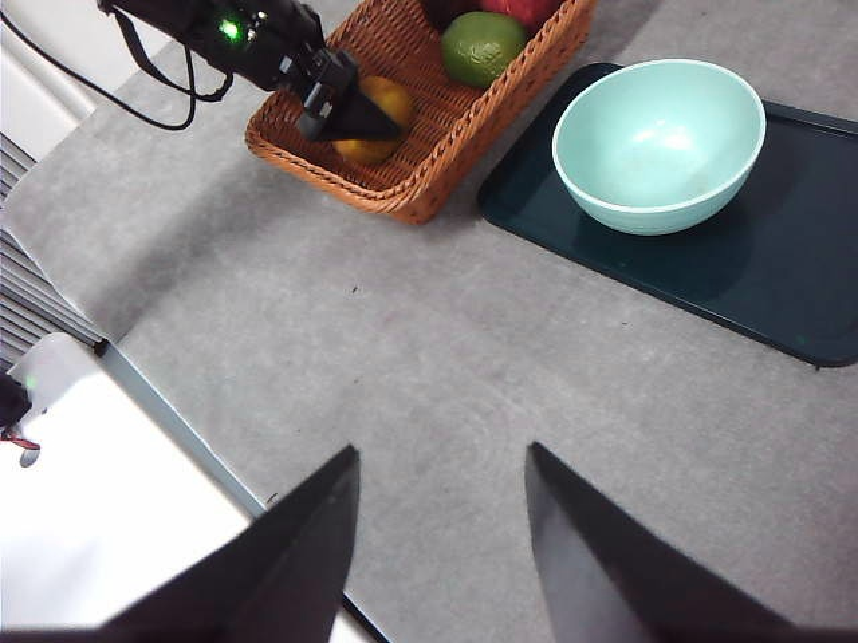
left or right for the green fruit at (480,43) right
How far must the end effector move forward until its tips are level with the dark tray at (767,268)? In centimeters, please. approx. 24.0 cm
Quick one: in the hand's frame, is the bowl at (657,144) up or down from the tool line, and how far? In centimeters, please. up 3.4 cm
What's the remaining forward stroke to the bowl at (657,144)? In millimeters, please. approx. 325 mm
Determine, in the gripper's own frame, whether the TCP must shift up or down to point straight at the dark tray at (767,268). down
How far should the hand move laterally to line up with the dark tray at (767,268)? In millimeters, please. right 192 mm
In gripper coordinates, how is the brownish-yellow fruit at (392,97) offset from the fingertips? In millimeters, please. left 36 mm / up 64 mm / forward 390 mm
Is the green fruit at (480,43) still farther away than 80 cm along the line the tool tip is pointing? nope
